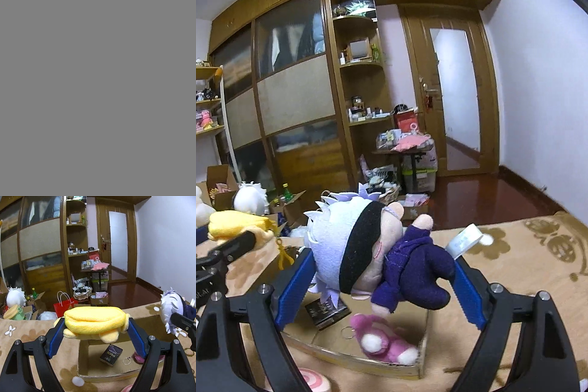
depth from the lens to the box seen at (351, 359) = 11.3 cm.
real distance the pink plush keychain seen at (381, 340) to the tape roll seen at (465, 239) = 12.2 cm.
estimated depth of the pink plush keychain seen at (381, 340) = 13.3 cm.
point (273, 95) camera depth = 105.7 cm.
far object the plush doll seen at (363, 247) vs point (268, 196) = Point (268, 196).
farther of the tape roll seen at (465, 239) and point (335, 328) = Point (335, 328).
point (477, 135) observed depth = 180.7 cm.
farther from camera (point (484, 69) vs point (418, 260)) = Point (484, 69).
